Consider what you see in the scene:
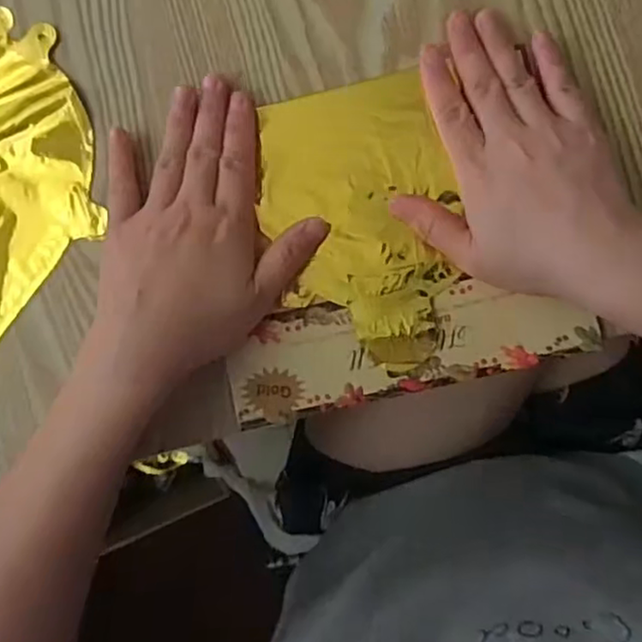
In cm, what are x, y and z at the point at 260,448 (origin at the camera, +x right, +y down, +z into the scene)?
(-5.8, 12.0, 67.1)

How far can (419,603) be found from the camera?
31.3cm

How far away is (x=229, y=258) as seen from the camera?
1.029ft

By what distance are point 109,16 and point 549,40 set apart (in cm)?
23.6

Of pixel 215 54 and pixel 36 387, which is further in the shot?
pixel 36 387

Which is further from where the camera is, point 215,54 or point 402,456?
point 402,456

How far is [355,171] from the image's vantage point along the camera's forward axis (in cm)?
32.8

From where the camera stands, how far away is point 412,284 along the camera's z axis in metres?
0.33

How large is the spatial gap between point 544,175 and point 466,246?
0.164 ft

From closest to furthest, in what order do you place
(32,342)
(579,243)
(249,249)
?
(579,243), (249,249), (32,342)

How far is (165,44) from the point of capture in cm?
33.6

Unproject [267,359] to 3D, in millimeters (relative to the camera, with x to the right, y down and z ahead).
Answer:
(-27, 17, 345)

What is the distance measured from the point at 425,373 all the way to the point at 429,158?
11.1 cm

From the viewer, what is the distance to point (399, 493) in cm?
42.6

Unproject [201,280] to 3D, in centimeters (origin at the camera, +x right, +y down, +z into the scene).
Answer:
(-5.5, -2.1, 30.7)

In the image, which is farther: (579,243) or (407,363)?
(407,363)

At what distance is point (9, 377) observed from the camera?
36.6 centimetres

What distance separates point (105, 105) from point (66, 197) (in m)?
0.05

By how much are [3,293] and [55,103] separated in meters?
0.11

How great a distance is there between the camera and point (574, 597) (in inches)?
11.49

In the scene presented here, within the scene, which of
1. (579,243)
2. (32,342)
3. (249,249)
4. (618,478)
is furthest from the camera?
(618,478)

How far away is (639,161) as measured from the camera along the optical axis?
312 millimetres

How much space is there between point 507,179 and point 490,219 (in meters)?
0.02
